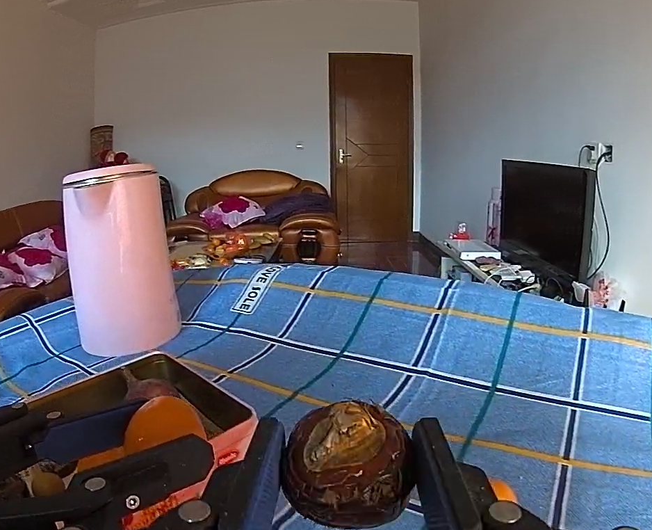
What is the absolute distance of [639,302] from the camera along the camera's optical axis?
125.5 centimetres

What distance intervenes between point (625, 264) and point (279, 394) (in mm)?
1540

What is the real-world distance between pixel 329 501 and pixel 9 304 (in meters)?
2.26

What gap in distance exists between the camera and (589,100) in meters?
1.49

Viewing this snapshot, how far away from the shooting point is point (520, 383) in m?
0.35

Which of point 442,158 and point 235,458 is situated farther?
point 442,158

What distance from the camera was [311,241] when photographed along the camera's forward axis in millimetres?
3443

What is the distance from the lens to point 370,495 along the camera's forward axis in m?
0.09

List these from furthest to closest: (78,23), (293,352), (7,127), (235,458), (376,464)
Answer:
(78,23)
(7,127)
(293,352)
(235,458)
(376,464)

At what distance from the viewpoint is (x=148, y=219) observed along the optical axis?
0.46 meters

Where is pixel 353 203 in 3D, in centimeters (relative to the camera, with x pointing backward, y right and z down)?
(-455.7, 29.0, -66.2)

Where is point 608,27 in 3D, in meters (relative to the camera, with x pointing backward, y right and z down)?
(-1.244, 1.099, -1.007)

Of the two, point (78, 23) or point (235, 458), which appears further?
point (78, 23)

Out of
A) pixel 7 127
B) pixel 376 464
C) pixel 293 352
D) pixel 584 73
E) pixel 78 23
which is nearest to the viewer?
pixel 376 464

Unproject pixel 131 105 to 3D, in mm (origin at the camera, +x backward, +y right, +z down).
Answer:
(-4064, -2098, -1775)

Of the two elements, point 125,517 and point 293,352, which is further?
point 293,352

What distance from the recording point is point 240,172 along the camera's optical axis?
4.29 metres

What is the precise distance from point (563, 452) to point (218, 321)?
41.3 centimetres

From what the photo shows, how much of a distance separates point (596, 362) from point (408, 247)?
4258 millimetres

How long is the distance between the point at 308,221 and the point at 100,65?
10.137ft

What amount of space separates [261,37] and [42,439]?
462.2 cm

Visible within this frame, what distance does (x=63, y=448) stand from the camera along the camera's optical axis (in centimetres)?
13.9

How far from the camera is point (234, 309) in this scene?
1.742 ft
